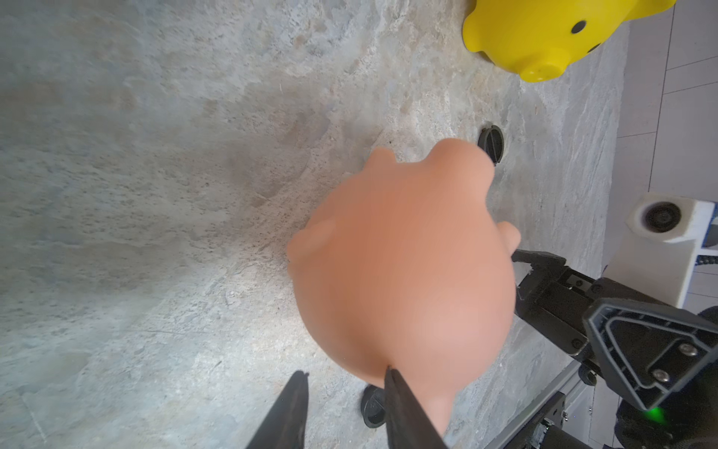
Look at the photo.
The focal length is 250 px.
**Compare the depth of the spot at [611, 359] and the spot at [74, 220]. Which is farther?**
the spot at [611, 359]

**Compare the depth of the spot at [215, 47] and the spot at [55, 239]. Which is farther?**
the spot at [215, 47]

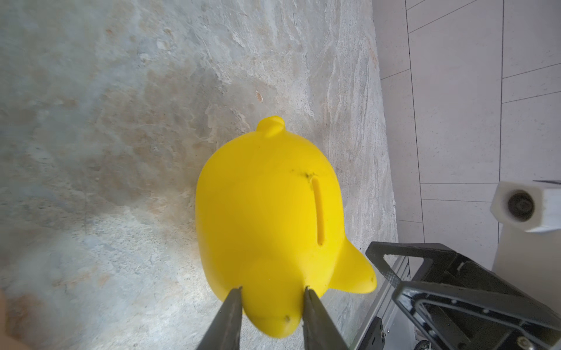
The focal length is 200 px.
**Compare the depth of the spot at [437, 173] and the spot at [50, 237]. Which is farther?**
the spot at [437, 173]

**Compare the depth of the spot at [147, 323] and the spot at [203, 302]. Which is farther?**
the spot at [203, 302]

